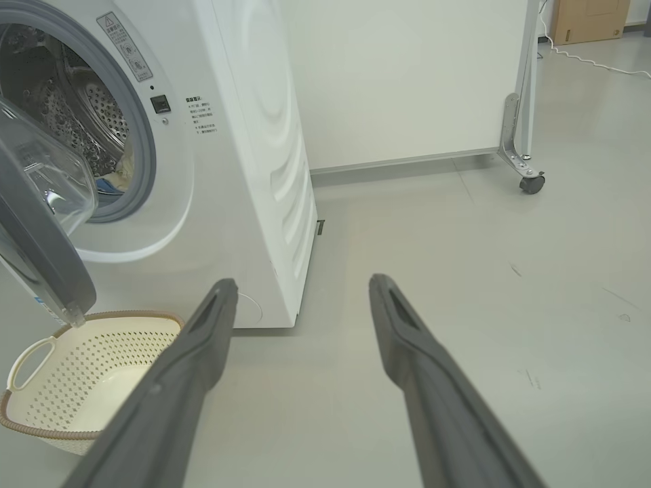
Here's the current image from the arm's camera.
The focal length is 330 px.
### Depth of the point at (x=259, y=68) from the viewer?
about 0.530m

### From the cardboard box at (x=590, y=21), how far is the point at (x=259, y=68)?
about 2.915m

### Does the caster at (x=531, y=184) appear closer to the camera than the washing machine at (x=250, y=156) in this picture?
no

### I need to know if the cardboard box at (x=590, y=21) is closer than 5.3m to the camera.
yes

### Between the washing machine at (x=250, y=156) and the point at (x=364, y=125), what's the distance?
about 0.664m

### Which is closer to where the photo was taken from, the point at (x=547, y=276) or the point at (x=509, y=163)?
the point at (x=547, y=276)

